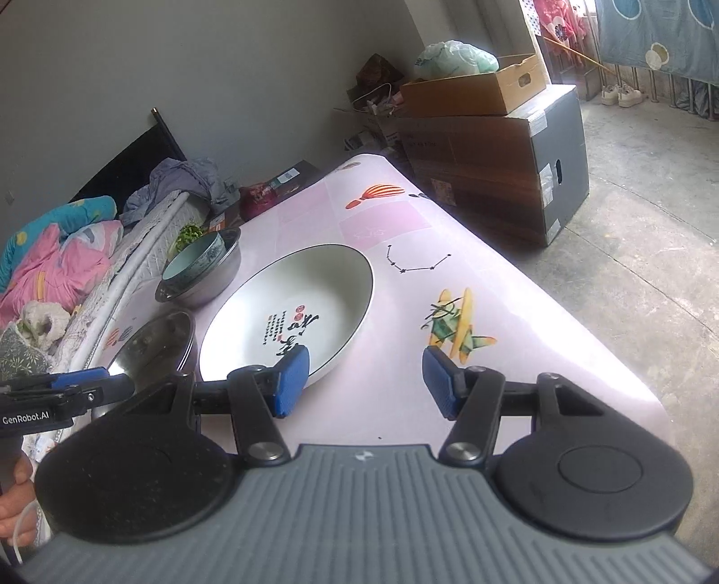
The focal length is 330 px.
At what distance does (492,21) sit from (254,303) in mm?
1456

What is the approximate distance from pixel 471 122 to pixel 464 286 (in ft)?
2.497

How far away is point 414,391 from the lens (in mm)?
214

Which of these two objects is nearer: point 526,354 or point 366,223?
point 526,354

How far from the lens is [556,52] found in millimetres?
1681

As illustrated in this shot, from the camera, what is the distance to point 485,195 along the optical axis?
40.03 inches

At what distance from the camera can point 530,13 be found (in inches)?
36.65

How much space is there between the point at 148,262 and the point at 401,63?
151.0cm

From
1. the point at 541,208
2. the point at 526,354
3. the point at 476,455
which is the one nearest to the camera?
the point at 476,455

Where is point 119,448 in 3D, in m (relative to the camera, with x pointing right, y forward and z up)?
(-0.048, 0.047, -0.034)

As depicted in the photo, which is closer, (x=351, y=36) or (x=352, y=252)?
(x=352, y=252)

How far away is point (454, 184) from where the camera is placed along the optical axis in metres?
1.112

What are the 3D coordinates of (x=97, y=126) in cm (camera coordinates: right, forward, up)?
(-167.2, 145.7, 93.1)

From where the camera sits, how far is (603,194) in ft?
3.199

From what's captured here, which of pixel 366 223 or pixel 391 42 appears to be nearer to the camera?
pixel 366 223

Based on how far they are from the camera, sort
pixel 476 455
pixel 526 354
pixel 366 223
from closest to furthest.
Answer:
1. pixel 476 455
2. pixel 526 354
3. pixel 366 223

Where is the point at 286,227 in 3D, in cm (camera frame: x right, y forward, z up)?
(-12.3, 52.5, 7.4)

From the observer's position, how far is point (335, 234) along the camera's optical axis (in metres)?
0.429

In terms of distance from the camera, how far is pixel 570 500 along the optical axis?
0.038 metres

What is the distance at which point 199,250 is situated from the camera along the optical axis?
1.663 feet

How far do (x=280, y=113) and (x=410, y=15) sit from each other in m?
0.957

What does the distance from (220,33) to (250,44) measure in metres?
0.209

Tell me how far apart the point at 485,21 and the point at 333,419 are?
1562 millimetres
